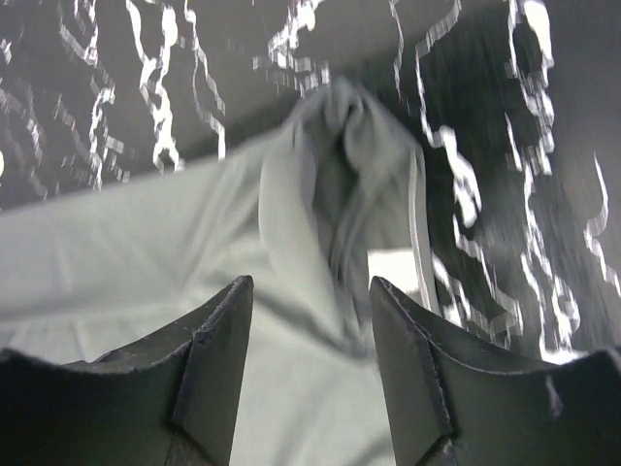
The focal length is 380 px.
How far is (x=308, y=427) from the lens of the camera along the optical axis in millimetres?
285

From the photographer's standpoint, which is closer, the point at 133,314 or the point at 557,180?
the point at 557,180

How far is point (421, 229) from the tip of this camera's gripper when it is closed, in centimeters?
10.8

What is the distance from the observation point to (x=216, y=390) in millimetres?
97

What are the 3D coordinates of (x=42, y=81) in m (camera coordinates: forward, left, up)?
(0.301, 0.218, 0.125)

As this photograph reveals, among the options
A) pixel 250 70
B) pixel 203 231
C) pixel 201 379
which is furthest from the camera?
pixel 203 231

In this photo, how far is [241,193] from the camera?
0.866ft

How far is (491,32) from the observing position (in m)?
0.20

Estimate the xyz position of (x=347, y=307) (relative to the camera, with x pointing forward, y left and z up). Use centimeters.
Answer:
(25.5, -2.2, -4.7)

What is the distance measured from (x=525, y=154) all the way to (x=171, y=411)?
211 mm

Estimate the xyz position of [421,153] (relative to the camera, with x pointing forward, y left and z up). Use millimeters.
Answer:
(222, -63, 49)

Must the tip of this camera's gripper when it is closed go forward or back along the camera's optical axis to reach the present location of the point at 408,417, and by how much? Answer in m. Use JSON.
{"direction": "back", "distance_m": 0.057}

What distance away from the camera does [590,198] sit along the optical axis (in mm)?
199

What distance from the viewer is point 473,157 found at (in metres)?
0.21

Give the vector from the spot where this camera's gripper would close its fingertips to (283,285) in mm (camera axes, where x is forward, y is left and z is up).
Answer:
(117, 20, -15)

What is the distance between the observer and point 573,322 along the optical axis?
21.4 centimetres

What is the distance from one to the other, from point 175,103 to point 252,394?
0.737 feet

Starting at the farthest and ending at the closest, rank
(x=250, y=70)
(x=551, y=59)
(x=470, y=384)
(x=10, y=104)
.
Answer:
(x=10, y=104)
(x=250, y=70)
(x=551, y=59)
(x=470, y=384)

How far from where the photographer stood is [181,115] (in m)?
0.27

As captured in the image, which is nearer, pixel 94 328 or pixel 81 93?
pixel 81 93

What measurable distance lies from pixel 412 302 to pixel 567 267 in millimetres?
146

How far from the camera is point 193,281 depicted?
291 millimetres

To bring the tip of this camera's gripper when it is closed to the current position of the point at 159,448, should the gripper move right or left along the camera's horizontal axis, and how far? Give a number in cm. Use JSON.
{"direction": "left", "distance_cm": 2.6}

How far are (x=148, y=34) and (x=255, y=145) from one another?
111 millimetres

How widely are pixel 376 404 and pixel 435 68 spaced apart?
21.8cm

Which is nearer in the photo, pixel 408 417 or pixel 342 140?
pixel 408 417

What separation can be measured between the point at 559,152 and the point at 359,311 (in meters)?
0.15
